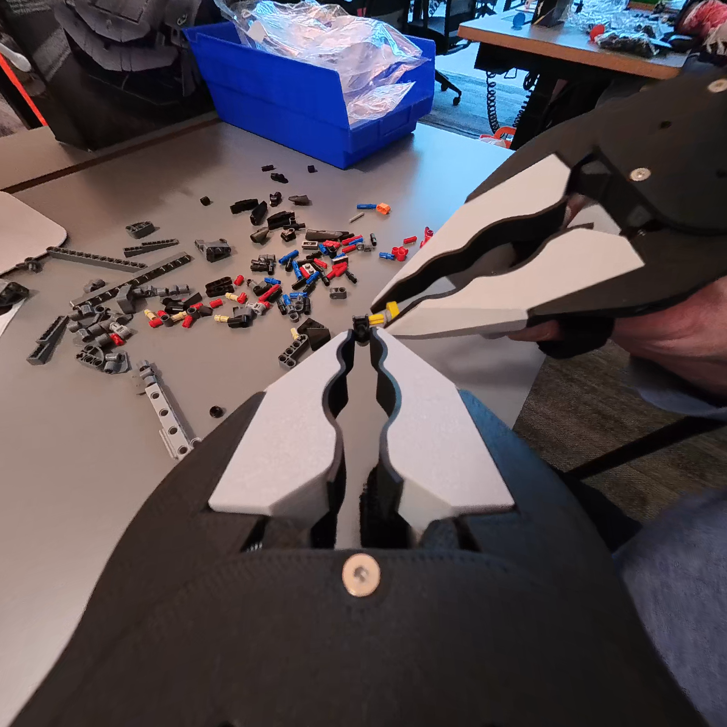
Question: what depth is the spot at (2, 375) at
1) 2.2 in
2) 8.6 in
3) 5.5 in
4) 3.5 in
Answer: 2)

Question: Is the spot at (398, 45) farther from the camera than the spot at (265, 403), or is it the other way around?
1) the spot at (398, 45)
2) the spot at (265, 403)
Answer: 1)

Question: I'd like the distance from the camera to the spot at (506, 4).
1) 155.8 in
2) 104.4 in
Answer: 1)

Question: Is the distance from the camera to the spot at (670, 139) greater than the distance to the spot at (691, 546)?
1) Yes
2) No
Answer: 2)

Question: Depth to the spot at (72, 526), please.
1) 2.2 in
2) 6.6 in
3) 3.9 in
Answer: 2)

Question: What is the true 3D distance from the spot at (691, 546) to the spot at (670, 139)?
1) 5.1 in
2) 2.5 in
3) 7.1 in
4) 3.6 in
Answer: 3)

Question: If I drew a straight line from the spot at (265, 403) to the spot at (506, 4), how long would it be?
1) 250.0 in
2) 473.2 in
Answer: 1)

